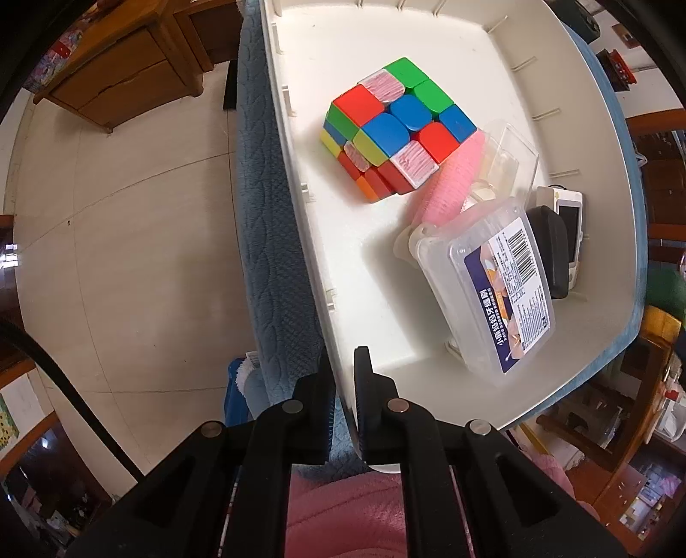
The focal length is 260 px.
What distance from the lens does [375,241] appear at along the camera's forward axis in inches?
7.46

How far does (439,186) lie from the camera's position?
16.4cm

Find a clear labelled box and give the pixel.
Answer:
(493, 292)

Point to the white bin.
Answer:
(299, 201)

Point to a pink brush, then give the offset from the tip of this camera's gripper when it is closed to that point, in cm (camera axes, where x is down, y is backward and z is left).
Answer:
(454,180), offset (-11.2, -3.3, -7.8)

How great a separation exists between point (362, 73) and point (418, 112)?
0.300 ft

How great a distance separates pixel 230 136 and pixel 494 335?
1098mm

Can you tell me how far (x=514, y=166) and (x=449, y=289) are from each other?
0.151 m

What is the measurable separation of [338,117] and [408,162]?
1.75 inches

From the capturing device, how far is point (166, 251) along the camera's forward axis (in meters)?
0.858

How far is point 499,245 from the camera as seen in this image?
0.124 metres

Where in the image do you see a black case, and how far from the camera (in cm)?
(553, 249), 14.6 cm

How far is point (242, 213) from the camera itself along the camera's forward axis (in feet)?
0.590

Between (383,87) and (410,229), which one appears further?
(410,229)

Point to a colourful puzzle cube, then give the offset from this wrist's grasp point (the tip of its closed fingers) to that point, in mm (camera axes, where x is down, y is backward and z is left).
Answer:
(399, 129), offset (-118, 13, -29)

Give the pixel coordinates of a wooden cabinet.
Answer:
(129, 68)

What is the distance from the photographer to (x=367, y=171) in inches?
5.87

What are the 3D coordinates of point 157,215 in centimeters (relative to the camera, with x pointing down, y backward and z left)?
(-29.6, -83.1, 75.4)

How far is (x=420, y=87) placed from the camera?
115mm

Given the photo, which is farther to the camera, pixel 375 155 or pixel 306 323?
pixel 306 323

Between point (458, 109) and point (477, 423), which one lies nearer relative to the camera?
point (477, 423)

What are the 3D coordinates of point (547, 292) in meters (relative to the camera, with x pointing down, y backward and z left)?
(0.003, -0.136, -0.134)

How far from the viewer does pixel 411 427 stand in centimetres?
6.8
